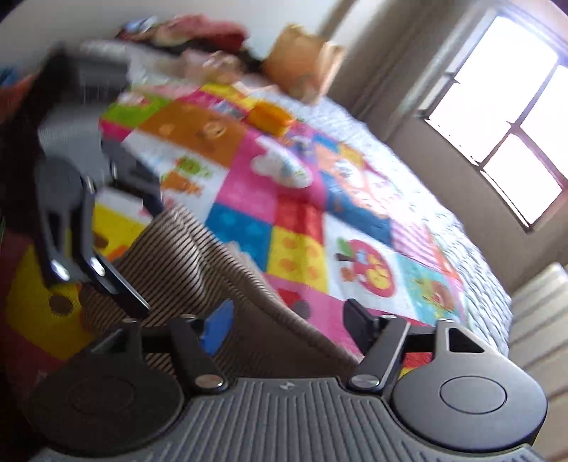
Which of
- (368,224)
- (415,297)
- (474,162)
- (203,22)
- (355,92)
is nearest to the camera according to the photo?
(415,297)

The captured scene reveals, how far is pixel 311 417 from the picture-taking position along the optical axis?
0.142 ft

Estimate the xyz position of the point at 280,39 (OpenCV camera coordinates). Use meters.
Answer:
(-0.036, -0.917, 0.954)

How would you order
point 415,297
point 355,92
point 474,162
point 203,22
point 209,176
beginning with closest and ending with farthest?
1. point 209,176
2. point 415,297
3. point 203,22
4. point 474,162
5. point 355,92

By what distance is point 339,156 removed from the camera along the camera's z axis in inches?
30.74

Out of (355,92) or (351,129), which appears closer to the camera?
(351,129)

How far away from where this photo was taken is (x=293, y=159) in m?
0.55

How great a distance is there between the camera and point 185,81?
2.138 feet

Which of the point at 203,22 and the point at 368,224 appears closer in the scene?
the point at 368,224

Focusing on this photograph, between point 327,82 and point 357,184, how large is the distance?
0.68m

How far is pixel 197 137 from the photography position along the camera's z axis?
450 millimetres

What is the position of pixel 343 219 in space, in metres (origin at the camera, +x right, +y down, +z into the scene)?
(0.109, -0.042, 0.520)

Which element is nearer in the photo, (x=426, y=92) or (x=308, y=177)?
(x=308, y=177)

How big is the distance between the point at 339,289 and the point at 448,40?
2.26 meters

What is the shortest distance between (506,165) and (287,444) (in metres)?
2.25

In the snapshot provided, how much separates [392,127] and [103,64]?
7.341 ft

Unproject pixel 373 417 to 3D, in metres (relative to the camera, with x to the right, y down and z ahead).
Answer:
(0.017, 0.035, 0.042)

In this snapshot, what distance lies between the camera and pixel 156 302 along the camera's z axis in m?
0.17

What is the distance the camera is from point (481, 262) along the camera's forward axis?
0.93 metres

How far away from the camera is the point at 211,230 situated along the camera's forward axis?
0.34 meters

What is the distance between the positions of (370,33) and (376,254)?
6.734ft

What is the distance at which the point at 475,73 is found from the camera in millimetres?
1418

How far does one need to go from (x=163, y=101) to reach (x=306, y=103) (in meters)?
0.77
